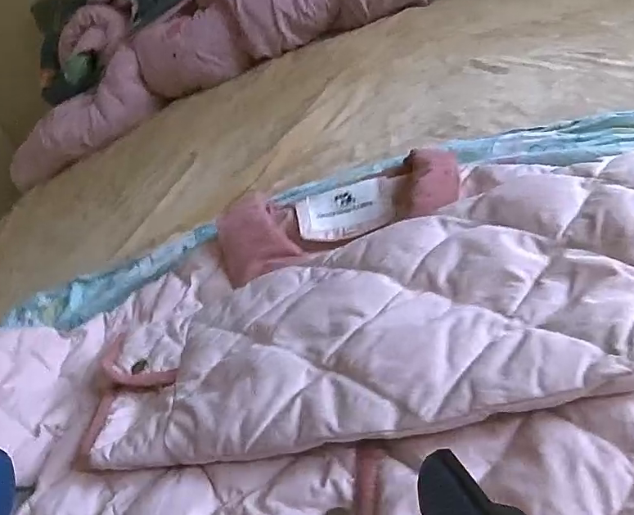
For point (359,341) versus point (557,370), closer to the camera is point (557,370).
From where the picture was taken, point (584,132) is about 47.0 cm away.
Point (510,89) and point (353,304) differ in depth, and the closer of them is point (353,304).
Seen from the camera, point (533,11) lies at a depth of 84.5 cm.
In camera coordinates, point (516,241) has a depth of 31.5 cm.
